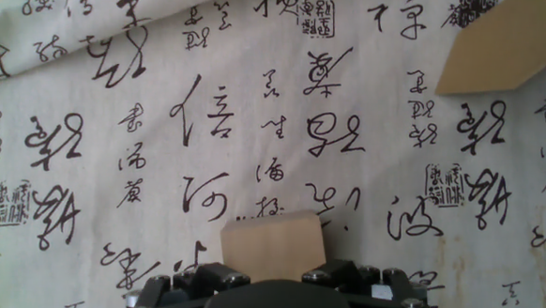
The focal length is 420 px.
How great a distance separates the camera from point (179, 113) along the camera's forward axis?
303 mm

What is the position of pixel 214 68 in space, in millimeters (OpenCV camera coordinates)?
(-42, -62, 306)

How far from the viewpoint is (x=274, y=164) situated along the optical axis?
0.302m

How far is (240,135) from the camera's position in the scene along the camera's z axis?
0.303m

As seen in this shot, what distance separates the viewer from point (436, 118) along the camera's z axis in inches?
12.09

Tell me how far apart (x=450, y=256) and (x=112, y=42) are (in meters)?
0.286

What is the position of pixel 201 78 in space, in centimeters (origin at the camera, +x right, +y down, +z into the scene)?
(-5.2, -5.4, 30.5)

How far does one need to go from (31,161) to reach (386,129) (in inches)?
9.83

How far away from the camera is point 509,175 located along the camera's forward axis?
30.7 cm

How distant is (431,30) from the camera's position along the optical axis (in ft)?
1.024

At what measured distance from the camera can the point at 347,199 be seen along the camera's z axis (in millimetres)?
301

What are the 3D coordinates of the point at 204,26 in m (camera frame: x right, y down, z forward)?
(-0.050, -0.092, 0.308)

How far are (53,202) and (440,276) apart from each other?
0.274 m

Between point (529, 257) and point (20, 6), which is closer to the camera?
point (20, 6)

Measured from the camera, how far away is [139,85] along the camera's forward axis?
11.95 inches

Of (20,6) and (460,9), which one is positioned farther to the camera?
(460,9)

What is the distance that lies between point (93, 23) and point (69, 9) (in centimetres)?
1.6

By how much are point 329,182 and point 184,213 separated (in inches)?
4.12

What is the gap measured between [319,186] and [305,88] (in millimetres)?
72

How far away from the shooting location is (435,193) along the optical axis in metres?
0.304
